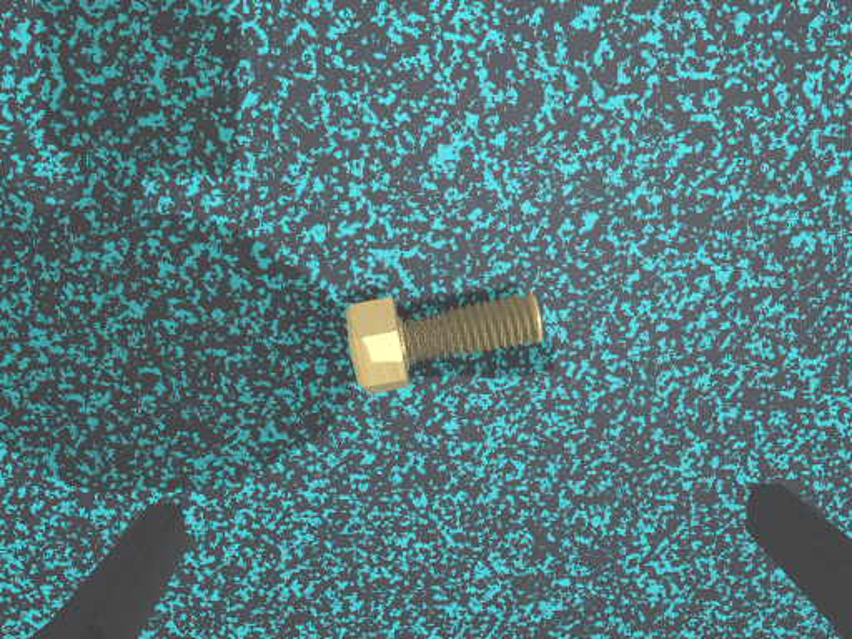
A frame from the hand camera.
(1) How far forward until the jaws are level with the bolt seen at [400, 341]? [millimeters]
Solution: 64 millimeters
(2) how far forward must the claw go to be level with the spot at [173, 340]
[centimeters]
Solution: 8.2 centimeters
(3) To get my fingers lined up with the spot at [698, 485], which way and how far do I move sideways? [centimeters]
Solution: right: 9.1 centimeters
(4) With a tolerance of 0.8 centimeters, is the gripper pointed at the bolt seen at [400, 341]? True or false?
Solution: false
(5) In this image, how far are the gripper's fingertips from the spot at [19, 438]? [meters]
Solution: 0.161 meters
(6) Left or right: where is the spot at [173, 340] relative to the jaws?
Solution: left
